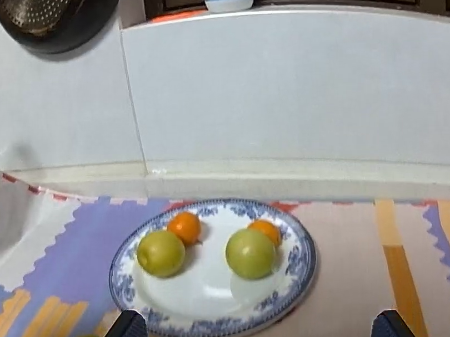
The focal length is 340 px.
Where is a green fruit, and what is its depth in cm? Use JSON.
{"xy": [249, 253], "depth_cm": 31.9}
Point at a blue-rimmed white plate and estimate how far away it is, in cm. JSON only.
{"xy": [206, 303], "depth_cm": 31.2}
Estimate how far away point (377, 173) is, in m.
0.41
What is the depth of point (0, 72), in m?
0.39
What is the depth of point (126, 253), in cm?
36.7
